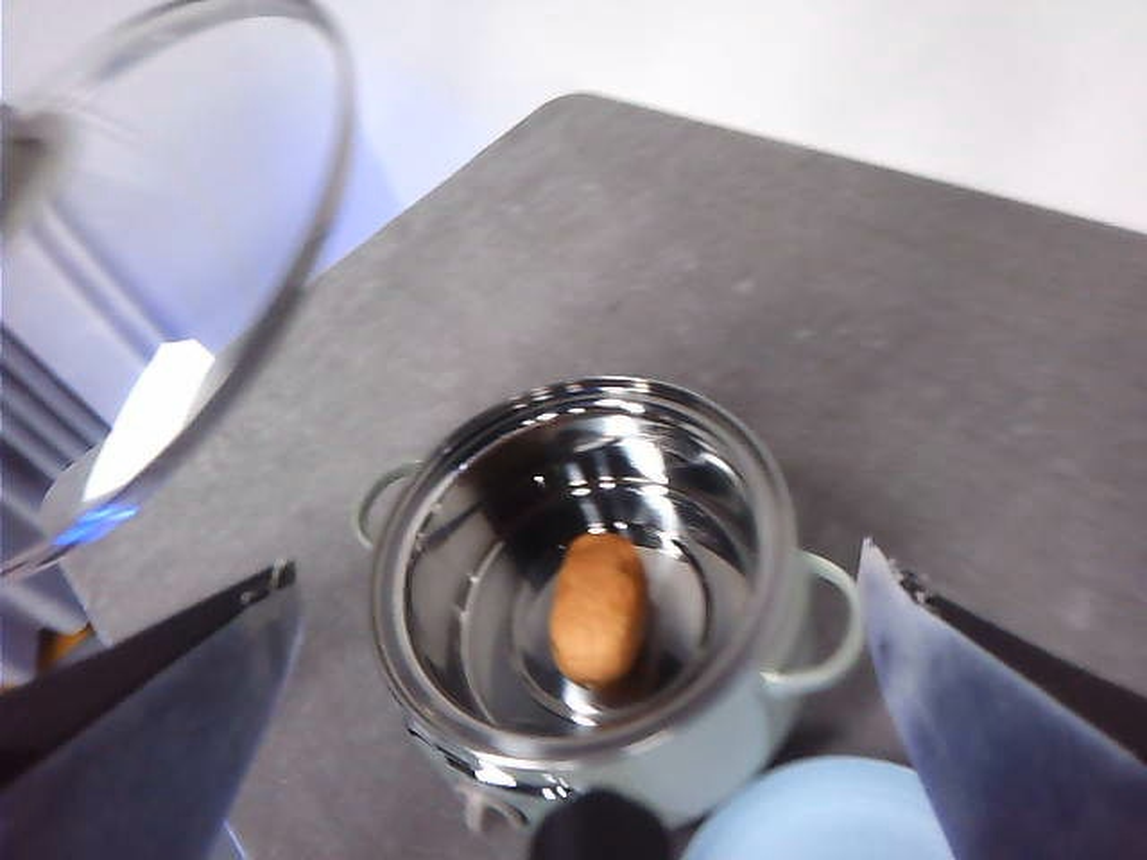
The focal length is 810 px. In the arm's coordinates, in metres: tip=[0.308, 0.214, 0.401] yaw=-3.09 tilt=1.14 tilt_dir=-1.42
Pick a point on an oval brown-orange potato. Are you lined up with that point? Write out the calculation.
Oval brown-orange potato: pixel (597, 610)
Spot straight below the gripper: below the picture
Error right in the picture ≈ -0.046 m
Error up in the picture ≈ 0.159 m
Picture right, in the arm's axes = (cos(yaw), sin(yaw)) = (cos(-3.09), sin(-3.09)) = (-0.999, -0.052)
Picture up, in the arm's axes = (-sin(yaw), cos(yaw)) = (0.052, -0.999)
Move = error right · picture right + error up · picture up = -0.046 · (-0.999, -0.052) + 0.159 · (0.052, -0.999) = (0.054, -0.156) m
Target = tip + move = (0.308, 0.214) + (0.054, -0.156) = (0.362, 0.058) m
Length of the move = √(0.054² + (-0.156)²) = 0.165 m
Lined up (within 0.02 m)? 0.165 ≥ 0.02, so no
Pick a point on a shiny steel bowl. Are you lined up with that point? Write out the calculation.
Shiny steel bowl: pixel (475, 556)
Spot straight below the gripper: below the picture
Error right in the picture ≈ -0.134 m
Error up in the picture ≈ 0.231 m
Picture right, in the arm's axes = (cos(yaw), sin(yaw)) = (cos(-3.09), sin(-3.09)) = (-0.999, -0.052)
Picture up, in the arm's axes = (-sin(yaw), cos(yaw)) = (0.052, -0.999)
Move = error right · picture right + error up · picture up = -0.134 · (-0.999, -0.052) + 0.231 · (0.052, -0.999) = (0.146, -0.224) m
Target = tip + move = (0.308, 0.214) + (0.146, -0.224) = (0.454, -0.010) m
Length of the move = √(0.146² + (-0.224)²) = 0.267 m
Lined up (within 0.02 m)? 0.267 ≥ 0.02, so no
